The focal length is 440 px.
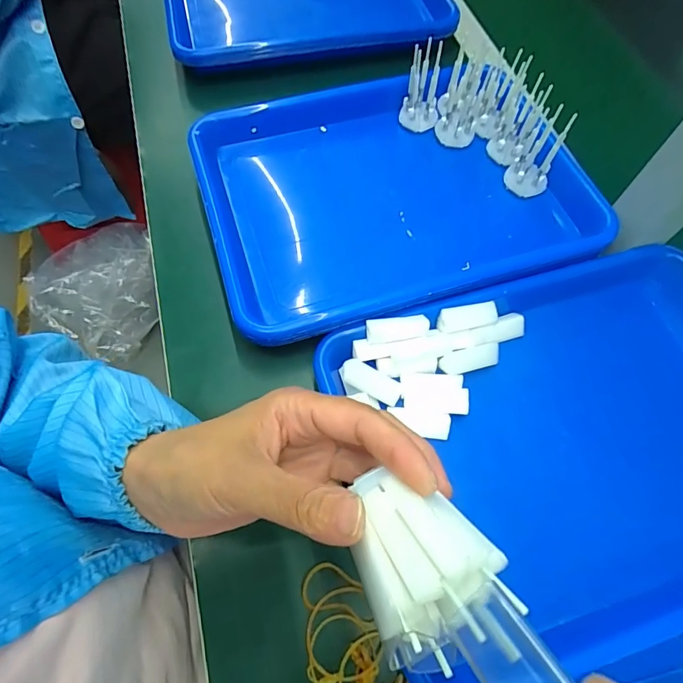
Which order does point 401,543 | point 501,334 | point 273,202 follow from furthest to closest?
point 273,202, point 501,334, point 401,543

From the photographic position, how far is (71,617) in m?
0.202

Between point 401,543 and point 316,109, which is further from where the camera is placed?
point 316,109

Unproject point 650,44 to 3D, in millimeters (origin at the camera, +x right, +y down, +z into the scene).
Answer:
(1229, -1180, 1738)

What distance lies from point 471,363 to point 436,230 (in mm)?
132

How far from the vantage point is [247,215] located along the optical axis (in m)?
0.396

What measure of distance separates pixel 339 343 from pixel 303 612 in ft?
0.603

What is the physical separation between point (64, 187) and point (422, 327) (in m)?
0.919

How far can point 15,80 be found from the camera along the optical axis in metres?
0.721

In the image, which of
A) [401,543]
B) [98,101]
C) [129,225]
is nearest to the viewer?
[401,543]

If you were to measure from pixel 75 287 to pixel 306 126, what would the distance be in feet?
2.539

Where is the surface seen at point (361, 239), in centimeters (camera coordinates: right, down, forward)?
(1.8, -9.1, 39.2)

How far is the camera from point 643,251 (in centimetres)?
37.2

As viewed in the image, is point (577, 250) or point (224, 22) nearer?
point (577, 250)

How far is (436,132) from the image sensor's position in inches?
17.38

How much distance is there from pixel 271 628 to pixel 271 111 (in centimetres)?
43.3

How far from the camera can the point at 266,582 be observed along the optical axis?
28.8 centimetres

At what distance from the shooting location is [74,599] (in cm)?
20.6

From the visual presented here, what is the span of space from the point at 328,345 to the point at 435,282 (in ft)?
0.314

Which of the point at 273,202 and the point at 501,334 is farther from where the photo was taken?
the point at 273,202

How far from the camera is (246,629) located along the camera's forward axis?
0.276m

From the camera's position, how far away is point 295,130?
0.444 metres

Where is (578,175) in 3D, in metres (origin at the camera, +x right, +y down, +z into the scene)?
(0.210, -0.146, 0.386)
